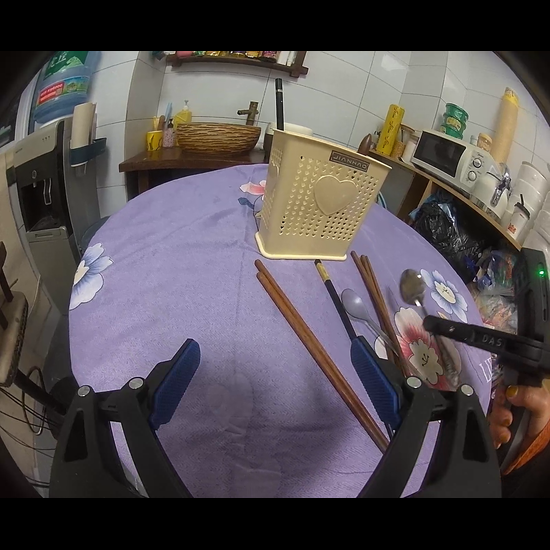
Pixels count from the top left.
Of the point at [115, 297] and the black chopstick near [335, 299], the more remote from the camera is the black chopstick near [335, 299].
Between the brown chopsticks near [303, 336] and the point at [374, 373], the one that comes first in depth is the point at [374, 373].
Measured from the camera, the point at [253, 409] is 133 millimetres away.
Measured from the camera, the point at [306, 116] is 960 millimetres away.
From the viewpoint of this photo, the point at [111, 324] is 147 millimetres away.
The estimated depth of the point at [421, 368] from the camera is 185 millimetres.
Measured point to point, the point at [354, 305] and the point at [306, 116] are 1249 millimetres apart.
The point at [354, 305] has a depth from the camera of 226 millimetres.
